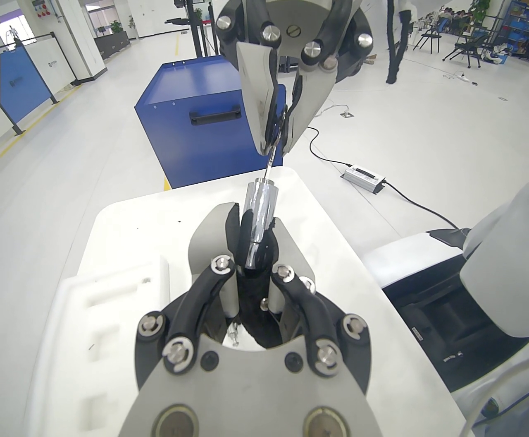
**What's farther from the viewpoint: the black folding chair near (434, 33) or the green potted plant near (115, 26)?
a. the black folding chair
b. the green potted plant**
b

